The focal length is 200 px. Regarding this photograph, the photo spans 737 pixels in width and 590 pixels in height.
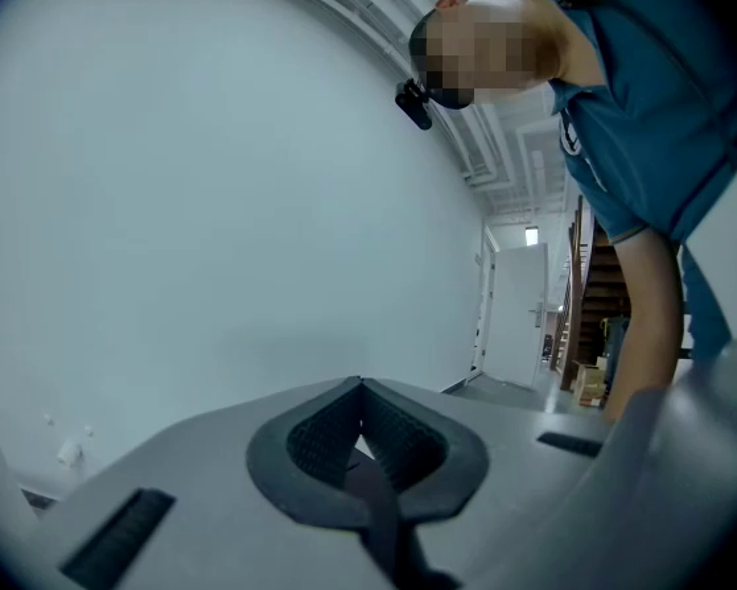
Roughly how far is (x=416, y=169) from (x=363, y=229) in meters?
0.697

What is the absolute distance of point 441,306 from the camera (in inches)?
60.60

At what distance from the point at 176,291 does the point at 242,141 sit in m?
0.500

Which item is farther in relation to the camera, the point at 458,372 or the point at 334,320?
the point at 458,372

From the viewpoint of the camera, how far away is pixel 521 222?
257.9 cm

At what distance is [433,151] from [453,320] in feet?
4.815

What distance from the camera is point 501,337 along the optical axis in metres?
2.860

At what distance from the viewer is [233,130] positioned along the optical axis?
433 mm

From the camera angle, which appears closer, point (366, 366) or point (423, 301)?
point (366, 366)

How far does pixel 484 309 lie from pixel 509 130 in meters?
2.696

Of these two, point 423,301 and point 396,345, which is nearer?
point 396,345

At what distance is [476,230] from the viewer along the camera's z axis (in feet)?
7.079

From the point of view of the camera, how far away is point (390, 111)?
937mm

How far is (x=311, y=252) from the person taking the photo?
696mm

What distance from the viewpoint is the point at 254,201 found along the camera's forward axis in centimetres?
53.0

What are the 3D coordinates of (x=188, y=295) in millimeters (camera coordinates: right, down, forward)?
(-490, 8, 430)

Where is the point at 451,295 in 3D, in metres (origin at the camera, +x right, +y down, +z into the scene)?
(0.713, 0.006, 1.662)

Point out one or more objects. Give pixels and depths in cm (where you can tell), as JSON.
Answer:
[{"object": "person", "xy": [645, 141]}, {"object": "blank wall", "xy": [201, 207], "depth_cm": 42.4}]
